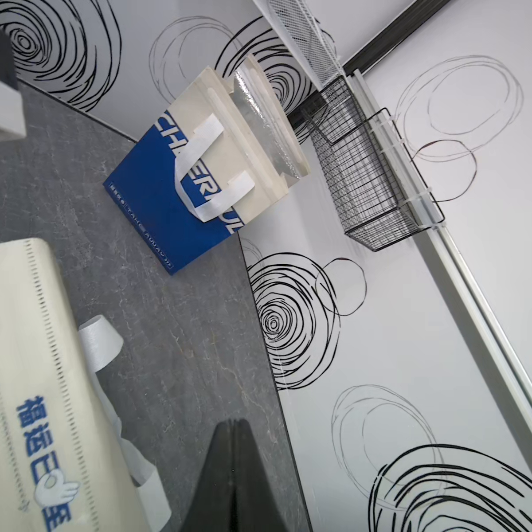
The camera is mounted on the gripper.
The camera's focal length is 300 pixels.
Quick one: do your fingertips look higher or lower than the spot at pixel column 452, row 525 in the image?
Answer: higher
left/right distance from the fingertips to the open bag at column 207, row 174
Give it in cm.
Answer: 4.2 cm to the left
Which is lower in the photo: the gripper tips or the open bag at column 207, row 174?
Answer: the gripper tips
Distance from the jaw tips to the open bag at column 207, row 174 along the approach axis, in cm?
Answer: approx. 40.2 cm
